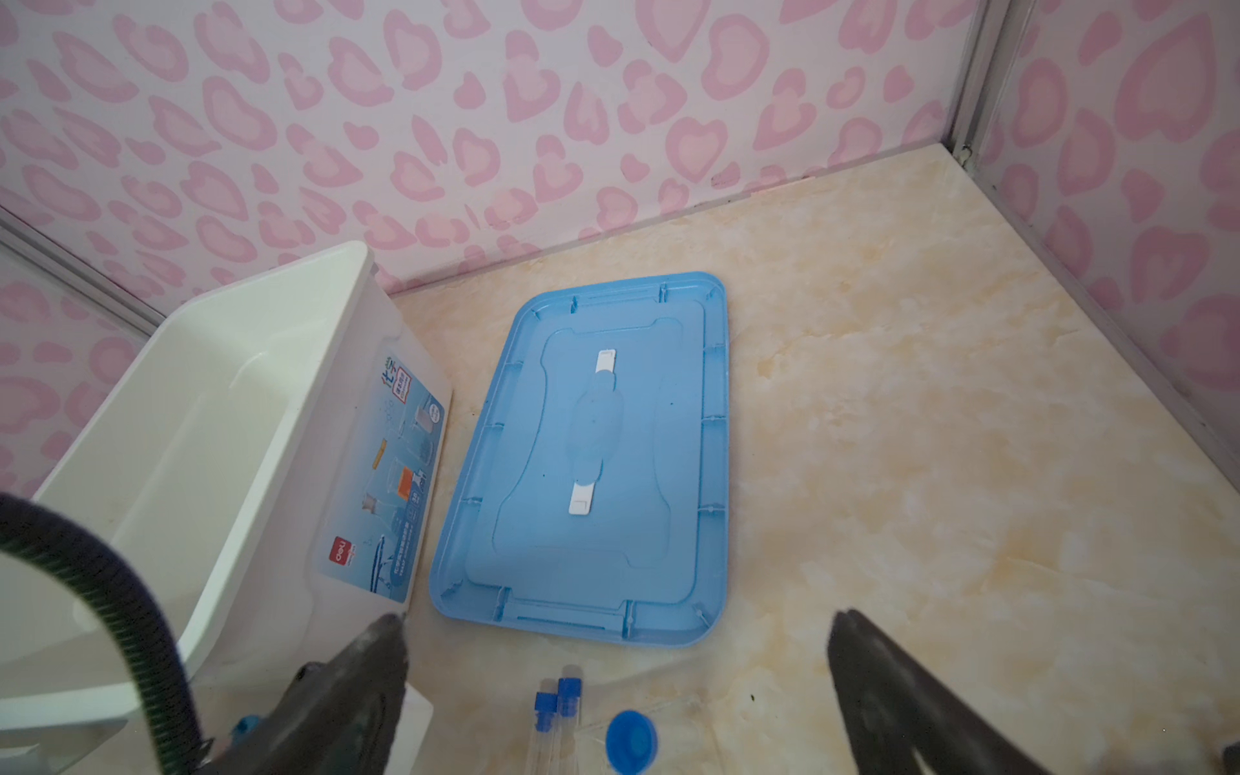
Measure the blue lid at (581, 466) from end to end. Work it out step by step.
True span: about 33.6 cm
Edges: (576, 636), (588, 286)
Span in pixels = sqrt((588 - 576)^2 + (636 - 286)^2) = 350 px
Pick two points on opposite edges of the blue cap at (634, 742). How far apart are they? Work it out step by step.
True span: about 1.7 cm
Edges: (606, 742), (657, 742)
Span in pixels = 657 - 606 = 51 px
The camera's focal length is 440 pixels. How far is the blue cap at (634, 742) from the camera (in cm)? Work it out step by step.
Depth = focal length * true span / span in pixels = 440 * 1.7 / 51 = 14.7 cm
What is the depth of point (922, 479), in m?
0.307
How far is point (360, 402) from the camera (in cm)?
34.2
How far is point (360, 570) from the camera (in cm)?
31.7
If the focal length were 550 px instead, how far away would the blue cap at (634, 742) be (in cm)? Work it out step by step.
Depth = focal length * true span / span in pixels = 550 * 1.7 / 51 = 18.3 cm
